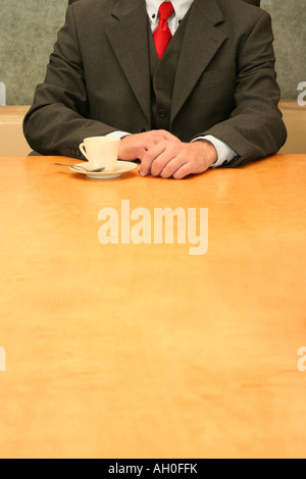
the white saucer observed depth (m) = 1.89
the dark vest observed depth (m) = 2.39
the shirt cuff at (220, 150) observed depth (m) = 2.03
pixel (195, 165) observed depth (m) = 1.94
